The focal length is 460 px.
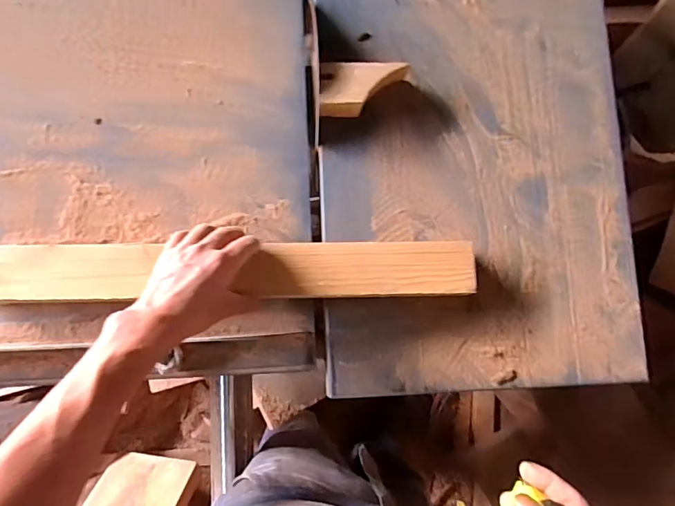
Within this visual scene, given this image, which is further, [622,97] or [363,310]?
[622,97]

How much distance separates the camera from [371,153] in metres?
0.590

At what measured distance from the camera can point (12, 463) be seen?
0.992 ft

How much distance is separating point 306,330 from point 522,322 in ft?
0.881

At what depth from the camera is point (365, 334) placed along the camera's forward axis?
557 millimetres

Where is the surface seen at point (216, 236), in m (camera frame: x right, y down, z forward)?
(-0.129, -0.017, 0.484)

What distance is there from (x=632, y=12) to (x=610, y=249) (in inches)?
29.30

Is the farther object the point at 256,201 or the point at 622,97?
the point at 622,97

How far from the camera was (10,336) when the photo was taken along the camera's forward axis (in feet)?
1.660

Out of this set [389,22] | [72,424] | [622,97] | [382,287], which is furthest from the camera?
[622,97]

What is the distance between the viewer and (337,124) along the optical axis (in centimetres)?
58.5

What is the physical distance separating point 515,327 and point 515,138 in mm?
244

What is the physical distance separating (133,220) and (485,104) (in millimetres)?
473

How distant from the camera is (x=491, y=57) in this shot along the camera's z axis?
626mm

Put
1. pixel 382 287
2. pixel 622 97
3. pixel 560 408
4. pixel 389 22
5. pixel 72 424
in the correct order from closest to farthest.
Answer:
pixel 72 424, pixel 382 287, pixel 389 22, pixel 622 97, pixel 560 408

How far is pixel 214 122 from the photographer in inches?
22.37

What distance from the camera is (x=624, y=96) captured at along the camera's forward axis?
0.805 metres

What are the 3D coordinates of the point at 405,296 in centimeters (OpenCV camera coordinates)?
(7.9, 5.2, 54.2)

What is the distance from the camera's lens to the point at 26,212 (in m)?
0.524

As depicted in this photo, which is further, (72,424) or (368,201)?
(368,201)

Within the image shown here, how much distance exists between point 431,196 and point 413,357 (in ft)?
0.663

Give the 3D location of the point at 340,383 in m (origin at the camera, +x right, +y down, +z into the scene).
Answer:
(0.003, 0.155, 0.543)

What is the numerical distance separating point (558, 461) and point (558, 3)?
2.978ft
